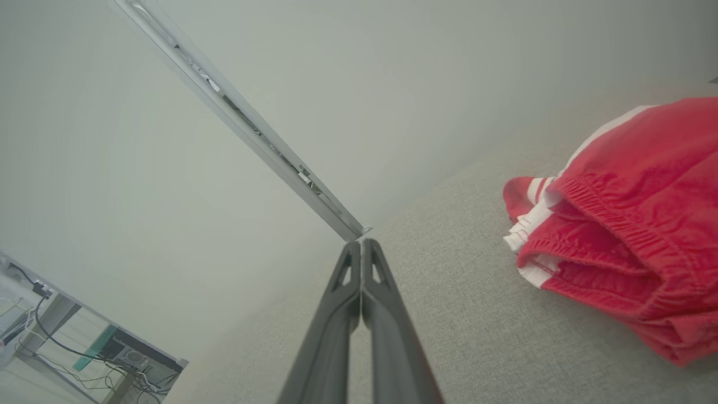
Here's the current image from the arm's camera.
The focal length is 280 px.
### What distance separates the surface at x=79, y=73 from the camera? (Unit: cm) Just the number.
61.5

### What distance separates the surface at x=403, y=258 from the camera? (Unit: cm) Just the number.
35.0

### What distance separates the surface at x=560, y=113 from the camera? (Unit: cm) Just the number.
38.0

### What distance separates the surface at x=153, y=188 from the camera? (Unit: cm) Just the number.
74.8

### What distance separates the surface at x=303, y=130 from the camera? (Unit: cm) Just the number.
66.9

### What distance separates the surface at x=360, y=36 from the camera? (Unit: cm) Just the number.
56.4

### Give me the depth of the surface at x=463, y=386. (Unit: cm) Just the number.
19.3

